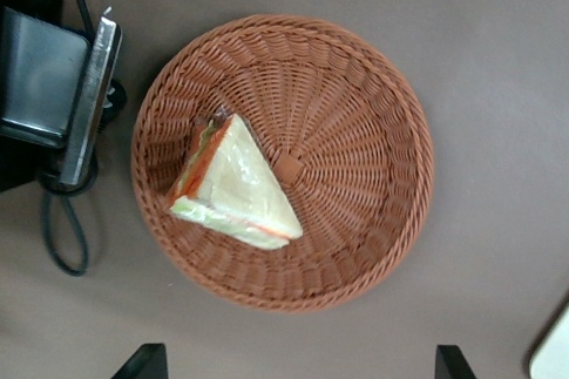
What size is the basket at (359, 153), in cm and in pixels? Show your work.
True span: about 29.1 cm
Opposite edges: (131, 163), (433, 163)
Apparent span = 433 - 131 = 302 px
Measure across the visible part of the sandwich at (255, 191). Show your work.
True span: about 11.4 cm
Opposite edges: (190, 157), (293, 211)
Apparent span = sqrt((293 - 190)^2 + (211 - 157)^2) = 116 px
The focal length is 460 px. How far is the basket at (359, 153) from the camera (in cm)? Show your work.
Depth = focal length * true span / apparent span = 460 * 29.1 / 302 = 44.3 cm
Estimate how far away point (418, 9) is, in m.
0.451
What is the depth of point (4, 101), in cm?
41.2
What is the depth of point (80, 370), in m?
0.568
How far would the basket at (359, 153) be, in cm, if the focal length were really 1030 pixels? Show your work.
Depth = focal length * true span / apparent span = 1030 * 29.1 / 302 = 99.2 cm
